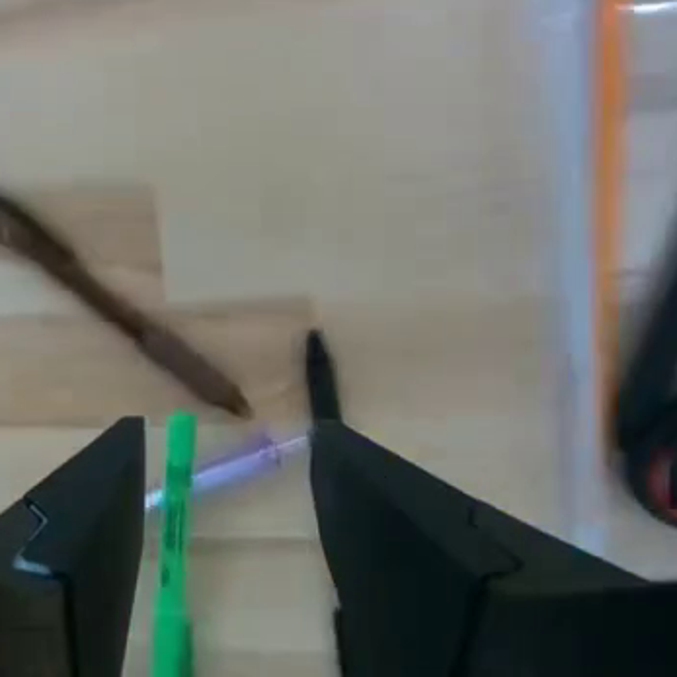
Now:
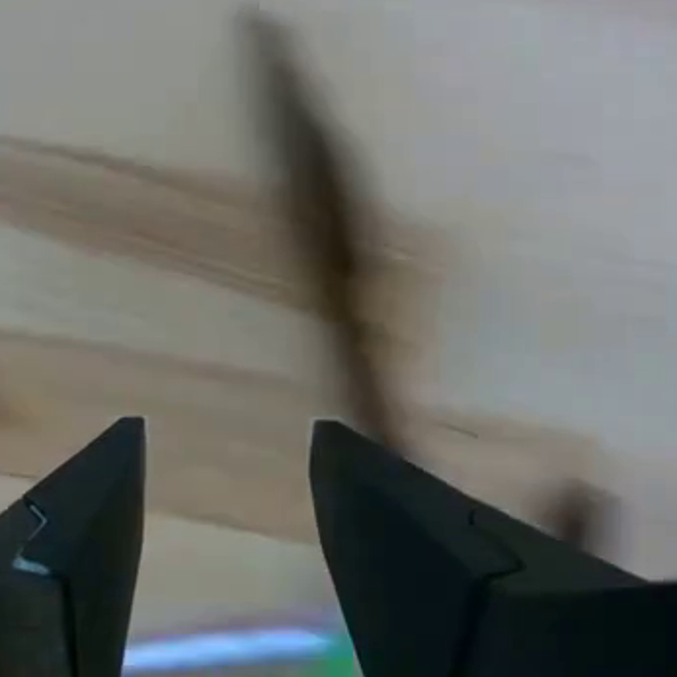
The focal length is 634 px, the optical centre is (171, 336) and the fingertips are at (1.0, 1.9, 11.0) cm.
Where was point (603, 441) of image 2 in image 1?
[311, 296]
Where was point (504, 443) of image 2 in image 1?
[246, 317]
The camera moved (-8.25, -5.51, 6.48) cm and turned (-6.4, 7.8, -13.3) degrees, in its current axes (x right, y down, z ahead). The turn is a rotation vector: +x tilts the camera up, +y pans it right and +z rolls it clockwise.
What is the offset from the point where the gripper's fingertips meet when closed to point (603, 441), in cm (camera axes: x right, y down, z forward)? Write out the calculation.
In image 1: (311, 296)
Lens distortion: small
Without the rotation = (311, 296) rotated by (6.4, -7.8, 13.3) degrees = (238, 249)
Shift in x = 238 − 603 = -365 px
Pixels from centre = 238 − 171 = 67 px
Depth = (focal length × move right − pixels from centre × move ahead) ÷ shift = (634 × (-8.25) − 67 × 6.48) ÷ (-365) = (-5230.5 − 434.16) ÷ (-365) = -5664.66 ÷ (-365) = 15.5 cm
Right of the camera = (x − centre x) × depth ÷ focal length = (603 − 171) × 15.5 ÷ 634 = 10.6 cm
Down from the camera = (y − centre y) × depth ÷ focal length = (441 − 336) × 15.5 ÷ 634 = 2.6 cm
From the fingertips = (right, down, depth) − fingertips = (10.6, 2.6, 15.5) − (1.0, 1.9, 11.0) = (9.6, 0.7, 4.5) cm
Between the fingers? no
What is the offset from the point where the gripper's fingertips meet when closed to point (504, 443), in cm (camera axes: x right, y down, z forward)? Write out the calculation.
In image 1: (246, 317)
Lens distortion: small
Without the rotation = (246, 317) rotated by (6.4, -7.8, 13.3) degrees = (171, 254)
Shift in x = 171 − 504 = -333 px
Pixels from centre = 171 − 171 = 0 px
Depth = (focal length × move right − pixels from centre × move ahead) ÷ shift = (634 × (-8.25) − 0 × 6.48) ÷ (-333) = (-5230.5 − 0) ÷ (-333) = -5230.5 ÷ (-333) = 15.7 cm
Right of the camera = (x − centre x) × depth ÷ focal length = (504 − 171) × 15.7 ÷ 634 = 8.2 cm
Down from the camera = (y − centre y) × depth ÷ focal length = (443 − 336) × 15.7 ÷ 634 = 2.6 cm
From the fingertips = (right, down, depth) − fingertips = (8.2, 2.6, 15.7) − (1.0, 1.9, 11.0) = (7.2, 0.7, 4.7) cm
Between the fingers? no
